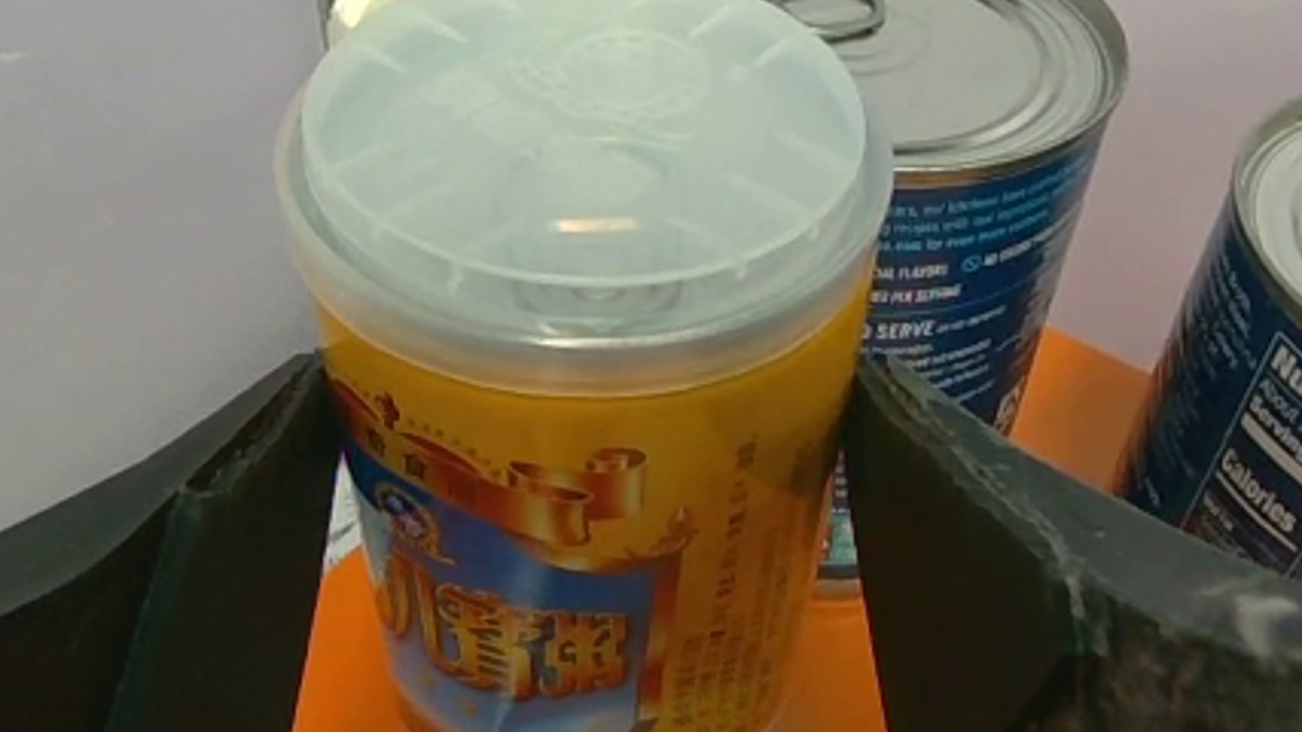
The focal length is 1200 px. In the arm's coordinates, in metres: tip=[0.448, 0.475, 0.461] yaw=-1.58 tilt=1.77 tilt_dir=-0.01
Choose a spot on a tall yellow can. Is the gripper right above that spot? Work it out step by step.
Tall yellow can: pixel (583, 193)
Where the gripper would land: (593, 379)
Error right in the picture ≈ 0.000 m
Error up in the picture ≈ -0.014 m (measured in the arm's xy plane; from this camera angle, the point appears above the landing spot)
Picture right, in the arm's axes = (cos(yaw), sin(yaw)) = (cos(-1.58), sin(-1.58)) = (-0.009, -1.000)
Picture up, in the arm's axes = (-sin(yaw), cos(yaw)) = (1.000, -0.009)
Move = error right × picture right + error up × picture up = 0.000 × (-0.009, -1.000) + (-0.014) × (1.000, -0.009) = (-0.014, 0.000) m
Goal = tip + move = (0.448, 0.475) + (-0.014, 0.000) = (0.434, 0.475) m
Length of the move = √((-0.014)² + 0.000²) = 0.014 m
Lined up (within 0.02 m)? 0.014 < 0.02, so yes
